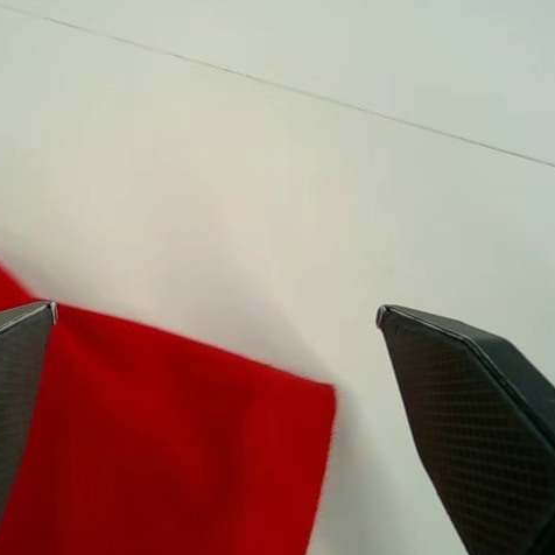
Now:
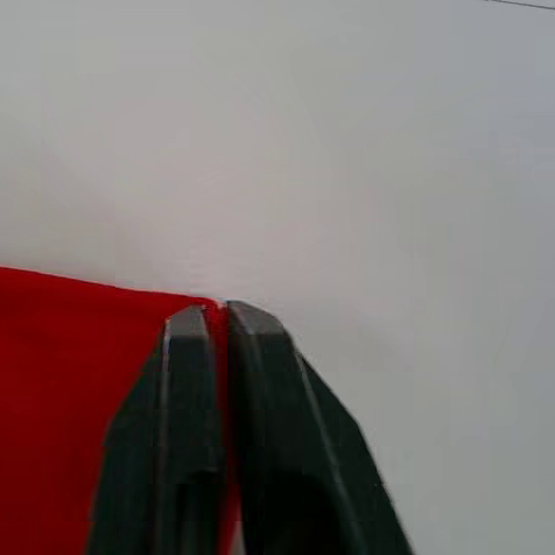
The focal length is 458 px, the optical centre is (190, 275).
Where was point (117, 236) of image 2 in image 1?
[221, 307]
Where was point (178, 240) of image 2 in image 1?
[270, 317]
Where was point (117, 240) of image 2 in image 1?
[221, 311]
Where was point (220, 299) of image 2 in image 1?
[302, 370]
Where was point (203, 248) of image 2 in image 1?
[290, 326]
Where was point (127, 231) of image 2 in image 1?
[229, 304]
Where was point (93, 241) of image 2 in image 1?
[202, 310]
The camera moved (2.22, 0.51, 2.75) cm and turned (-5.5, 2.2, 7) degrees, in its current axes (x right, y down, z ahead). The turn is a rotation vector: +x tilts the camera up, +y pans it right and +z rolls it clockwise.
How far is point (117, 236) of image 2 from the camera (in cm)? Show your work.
Match in image 1: (221, 307)
Lens distortion: small
With the camera's turn undone = (221, 307) rotated by (5.5, -2.2, -7) degrees = (204, 260)
Disparity in x = 204 - 117 = 87 px
Pixels from centre = 204 - 190 = 14 px
Depth = (focal length * move right - pixels from centre * move ahead) / disparity = (458 * 2.22 - 14 * 2.75) / 87 = (1016.76 - 38.5) / 87 = 978.26 / 87 = 11.2 cm
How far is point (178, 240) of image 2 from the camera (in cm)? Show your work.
Match in image 1: (270, 317)
Lens distortion: small
With the camera's turn undone = (270, 317) rotated by (5.5, -2.2, -7) degrees = (254, 264)
Disparity in x = 254 - 178 = 76 px
Pixels from centre = 254 - 190 = 64 px
Depth = (focal length * move right - pixels from centre * move ahead) / disparity = (458 * 2.22 - 64 * 2.75) / 76 = (1016.76 - 176) / 76 = 840.76 / 76 = 11.1 cm
